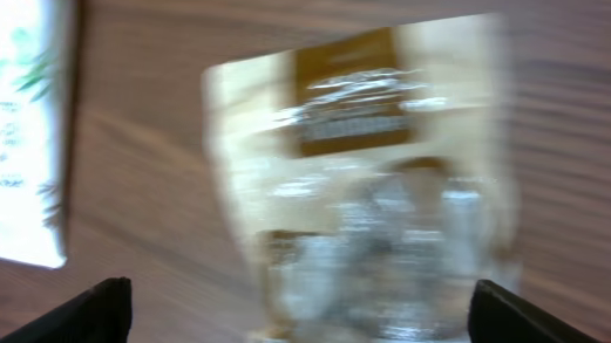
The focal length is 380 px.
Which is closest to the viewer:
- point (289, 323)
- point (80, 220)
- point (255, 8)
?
point (255, 8)

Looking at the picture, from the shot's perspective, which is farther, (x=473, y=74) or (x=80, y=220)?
(x=80, y=220)

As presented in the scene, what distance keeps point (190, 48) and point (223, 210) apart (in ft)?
0.341

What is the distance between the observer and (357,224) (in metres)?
0.226

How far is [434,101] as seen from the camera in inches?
8.22

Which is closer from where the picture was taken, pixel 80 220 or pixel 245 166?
pixel 245 166

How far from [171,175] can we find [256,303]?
100 millimetres

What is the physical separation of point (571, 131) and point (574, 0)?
0.217 feet

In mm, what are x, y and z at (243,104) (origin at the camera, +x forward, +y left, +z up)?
(232, 38, 41)

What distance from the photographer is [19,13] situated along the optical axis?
0.219 meters

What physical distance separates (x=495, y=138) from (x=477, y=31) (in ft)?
0.191

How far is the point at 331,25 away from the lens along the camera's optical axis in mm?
215

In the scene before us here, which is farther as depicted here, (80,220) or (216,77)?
(80,220)

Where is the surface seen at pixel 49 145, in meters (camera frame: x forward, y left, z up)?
(0.237, 0.162, 0.016)

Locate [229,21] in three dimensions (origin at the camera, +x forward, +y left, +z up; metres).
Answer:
(0.227, 0.046, 0.091)

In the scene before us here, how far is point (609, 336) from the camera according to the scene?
0.206m

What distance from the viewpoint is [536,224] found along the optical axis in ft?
0.677

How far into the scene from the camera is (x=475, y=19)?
20.0cm

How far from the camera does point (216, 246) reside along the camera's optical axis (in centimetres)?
24.7

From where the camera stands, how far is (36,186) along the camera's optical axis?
0.239m

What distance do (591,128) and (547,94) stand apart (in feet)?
0.092

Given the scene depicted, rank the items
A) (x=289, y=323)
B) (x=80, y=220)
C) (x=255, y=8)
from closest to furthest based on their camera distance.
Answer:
(x=255, y=8) → (x=289, y=323) → (x=80, y=220)

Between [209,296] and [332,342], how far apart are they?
0.085 metres
